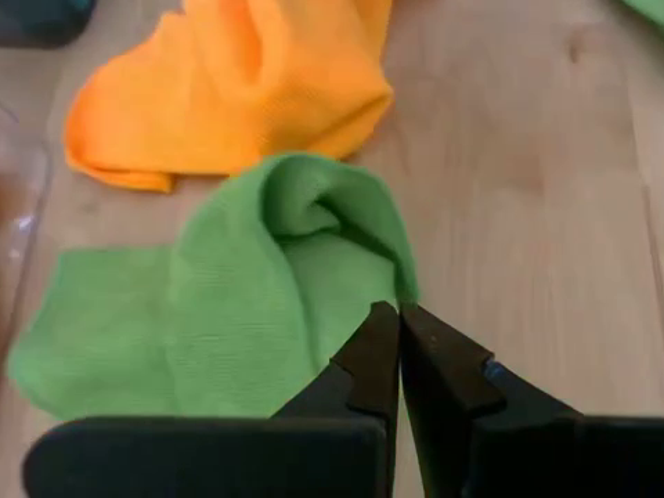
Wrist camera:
Could you estimate how far pixel (93, 374) is from the camera? [cm]
Roughly 17.1 centimetres.
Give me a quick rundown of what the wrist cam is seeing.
A green cloth and an orange cloth are lying on a light wooden surface, with the dark gripper fingers reaching in from the bottom of the frame. There's a dark object cut off at the top left, something clear and shiny at the left edge, and a bit of green in the top right corner.
Next, the distance between pixel (476, 105) and pixel (361, 115). [cm]
Roughly 6.6 centimetres.
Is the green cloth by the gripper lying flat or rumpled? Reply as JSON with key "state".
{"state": "rumpled"}
How far is pixel (637, 71) away from the crumpled green towel at (227, 305)? [cm]
Roughly 23.7 centimetres.
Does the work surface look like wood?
Yes, it has a light wood grain.
Let me know the depth of the crumpled green towel at (227, 305). [cm]
Roughly 16.5 centimetres.
